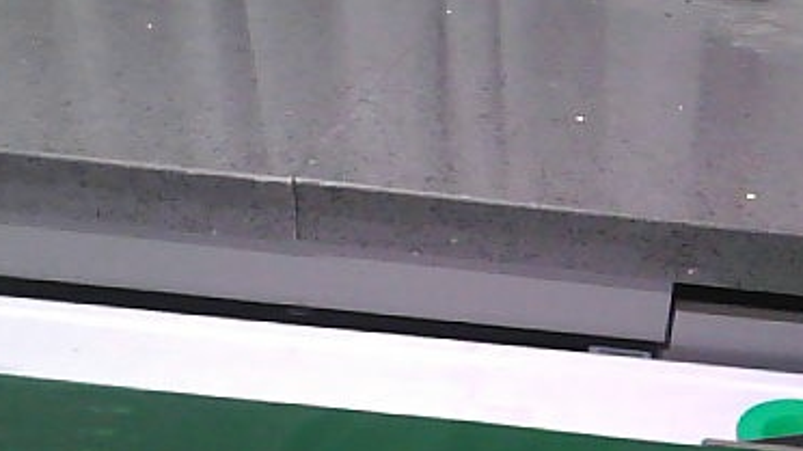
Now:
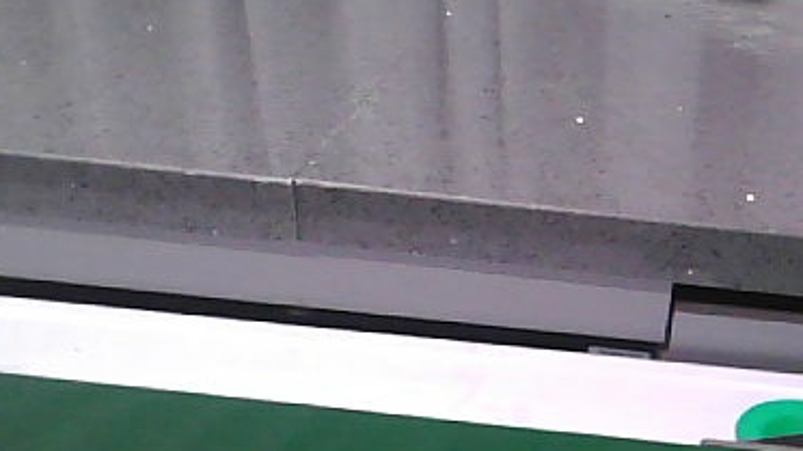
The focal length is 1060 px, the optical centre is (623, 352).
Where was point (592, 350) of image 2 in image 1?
[593, 350]
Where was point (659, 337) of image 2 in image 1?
[660, 337]
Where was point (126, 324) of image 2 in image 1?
[126, 324]
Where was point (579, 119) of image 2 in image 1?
[580, 118]
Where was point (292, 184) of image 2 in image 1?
[292, 183]
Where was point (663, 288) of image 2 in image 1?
[664, 287]
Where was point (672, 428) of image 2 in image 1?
[673, 428]
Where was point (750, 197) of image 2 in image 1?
[750, 196]
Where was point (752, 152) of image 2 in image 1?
[753, 151]
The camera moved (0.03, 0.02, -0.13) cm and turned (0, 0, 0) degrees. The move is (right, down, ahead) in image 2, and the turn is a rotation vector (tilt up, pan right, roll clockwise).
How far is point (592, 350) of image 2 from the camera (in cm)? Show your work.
Match in image 1: (593, 350)
Lens distortion: small
With the camera's turn undone = (593, 350) rotated by (0, 0, 0) degrees = (593, 350)
Shift in x = 593 - 592 = 1 px, too small to triangulate
Estimated depth ≈ 65.9 cm
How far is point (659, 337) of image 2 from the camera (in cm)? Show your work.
Match in image 1: (660, 337)
Lens distortion: small
With the camera's turn undone = (660, 337) rotated by (0, 0, 0) degrees = (660, 337)
Shift in x = 660 - 659 = 1 px, too small to triangulate
Estimated depth ≈ 65.3 cm
